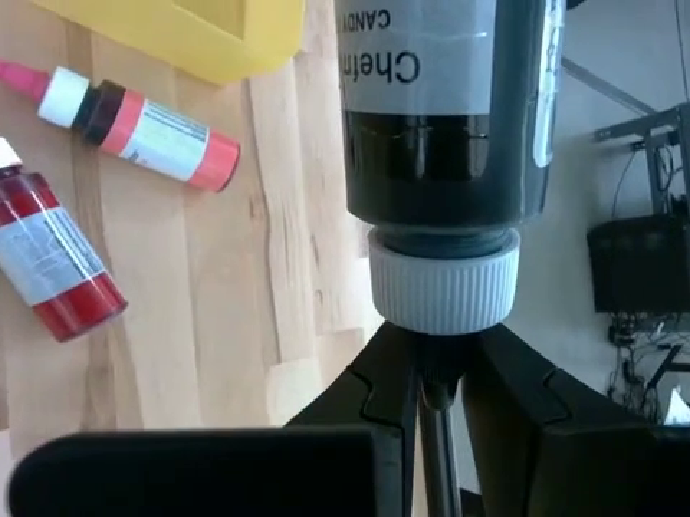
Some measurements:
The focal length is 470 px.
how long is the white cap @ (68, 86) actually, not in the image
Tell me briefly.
2.6 cm or so.
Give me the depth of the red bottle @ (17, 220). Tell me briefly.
Close to 20.4 cm.
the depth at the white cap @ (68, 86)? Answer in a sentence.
The camera is 22.5 cm from the white cap @ (68, 86).
